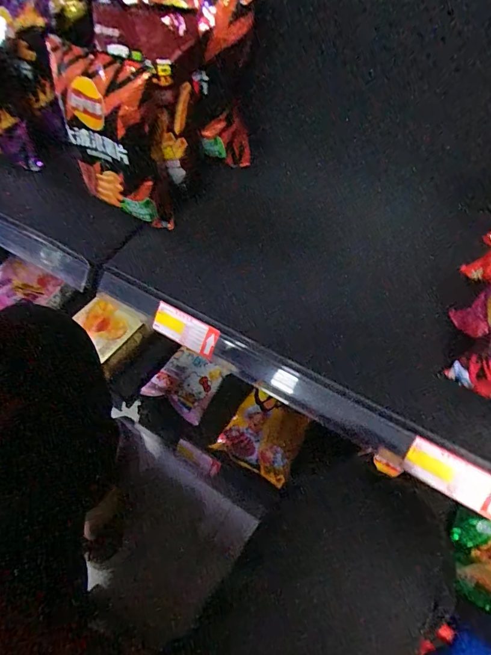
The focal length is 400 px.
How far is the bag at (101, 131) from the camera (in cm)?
52.7
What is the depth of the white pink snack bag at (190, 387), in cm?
76.7
